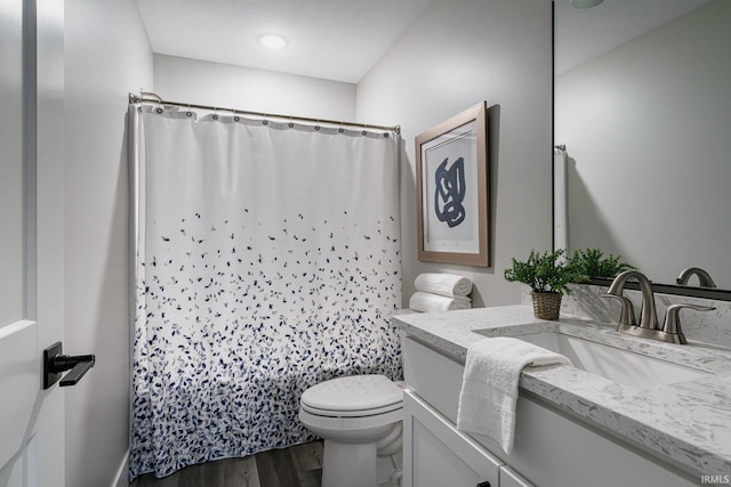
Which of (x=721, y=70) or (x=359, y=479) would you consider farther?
(x=359, y=479)

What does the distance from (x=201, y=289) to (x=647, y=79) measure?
203cm

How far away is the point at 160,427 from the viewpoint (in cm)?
190

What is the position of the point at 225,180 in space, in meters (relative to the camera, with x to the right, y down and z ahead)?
(-0.77, -0.35, 2.05)

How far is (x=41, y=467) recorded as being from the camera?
671mm

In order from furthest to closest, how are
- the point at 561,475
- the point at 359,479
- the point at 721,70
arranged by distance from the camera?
1. the point at 359,479
2. the point at 721,70
3. the point at 561,475

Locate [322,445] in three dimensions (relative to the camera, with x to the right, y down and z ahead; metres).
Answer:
(-0.25, 1.18, 2.19)

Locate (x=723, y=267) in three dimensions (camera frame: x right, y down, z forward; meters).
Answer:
(0.85, 0.06, 0.89)

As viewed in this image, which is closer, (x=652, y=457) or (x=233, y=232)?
(x=652, y=457)

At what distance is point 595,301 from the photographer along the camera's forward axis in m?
1.18

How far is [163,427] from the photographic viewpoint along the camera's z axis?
191cm

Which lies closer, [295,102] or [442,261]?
[442,261]

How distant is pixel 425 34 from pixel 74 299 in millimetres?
2094

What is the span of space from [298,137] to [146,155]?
80 cm

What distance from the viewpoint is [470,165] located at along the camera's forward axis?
5.75 feet

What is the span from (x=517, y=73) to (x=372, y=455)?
1.75 metres

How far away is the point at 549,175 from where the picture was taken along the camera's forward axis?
1.34m

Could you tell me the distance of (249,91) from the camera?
2.86m

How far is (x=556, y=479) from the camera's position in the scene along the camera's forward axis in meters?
0.66

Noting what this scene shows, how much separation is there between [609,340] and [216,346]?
179 cm

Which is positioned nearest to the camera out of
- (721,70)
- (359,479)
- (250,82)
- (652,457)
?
(652,457)

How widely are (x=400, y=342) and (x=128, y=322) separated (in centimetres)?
152

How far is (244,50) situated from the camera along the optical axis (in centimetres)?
261
